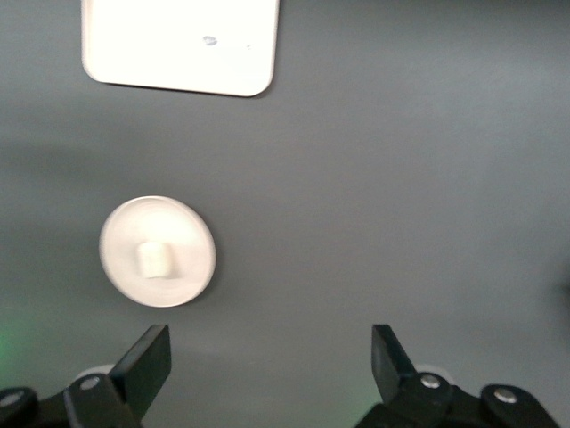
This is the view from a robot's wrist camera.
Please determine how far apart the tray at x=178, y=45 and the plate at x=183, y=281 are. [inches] They're about 15.5 in apart.
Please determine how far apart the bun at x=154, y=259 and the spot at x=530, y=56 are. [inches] They're about 26.5 in apart.
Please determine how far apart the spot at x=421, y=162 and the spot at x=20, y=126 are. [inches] They're about 26.8 in apart.
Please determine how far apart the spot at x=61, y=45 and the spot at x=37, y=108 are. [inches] They're about 4.4 in apart.
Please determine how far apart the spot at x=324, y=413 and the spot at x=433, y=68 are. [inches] They're about 24.9 in apart.
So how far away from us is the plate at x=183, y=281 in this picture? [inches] Its depth is about 24.0 in.
